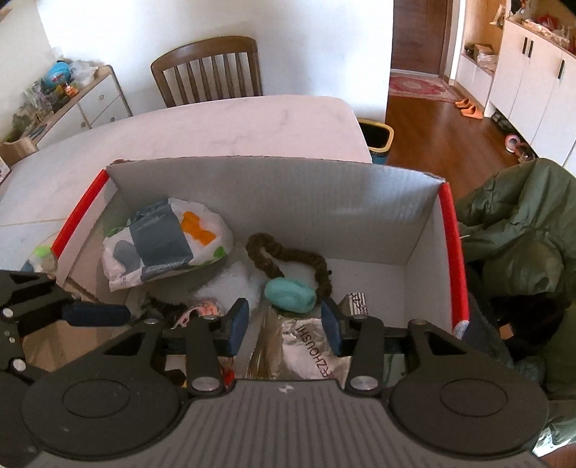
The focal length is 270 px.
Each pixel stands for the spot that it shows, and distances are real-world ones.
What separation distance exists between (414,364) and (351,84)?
122.7 centimetres

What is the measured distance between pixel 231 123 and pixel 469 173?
5.046 ft

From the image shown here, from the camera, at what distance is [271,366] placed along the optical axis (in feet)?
0.531

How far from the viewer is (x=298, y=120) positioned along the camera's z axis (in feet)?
1.277

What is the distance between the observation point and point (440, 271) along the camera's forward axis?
13.4 cm

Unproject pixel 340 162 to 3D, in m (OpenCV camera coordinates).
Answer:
(0.034, -0.048, 0.159)

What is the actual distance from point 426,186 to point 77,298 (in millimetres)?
246

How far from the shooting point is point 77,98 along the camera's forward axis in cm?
75.4

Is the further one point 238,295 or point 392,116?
point 392,116

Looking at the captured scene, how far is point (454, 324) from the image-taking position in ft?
0.335

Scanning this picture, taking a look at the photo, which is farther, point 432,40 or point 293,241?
point 432,40

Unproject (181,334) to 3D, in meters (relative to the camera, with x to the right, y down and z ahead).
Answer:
(-0.035, 0.032, 0.083)

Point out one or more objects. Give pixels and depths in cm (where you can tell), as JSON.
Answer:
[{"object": "pale tabletop", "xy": [216, 133], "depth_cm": 39.3}, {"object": "green jacket", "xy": [518, 230]}, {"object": "brown braided band", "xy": [288, 257]}, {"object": "box", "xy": [274, 202], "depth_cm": 20.0}, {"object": "foil packet", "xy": [317, 353], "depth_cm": 15.8}, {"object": "wooden chair", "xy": [209, 70], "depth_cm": 91.3}]

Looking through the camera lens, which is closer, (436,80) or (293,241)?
(293,241)

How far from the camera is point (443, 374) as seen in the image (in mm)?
53

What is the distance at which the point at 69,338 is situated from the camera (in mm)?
162

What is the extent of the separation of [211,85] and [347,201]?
1062 mm

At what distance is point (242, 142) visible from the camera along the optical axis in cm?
36.9
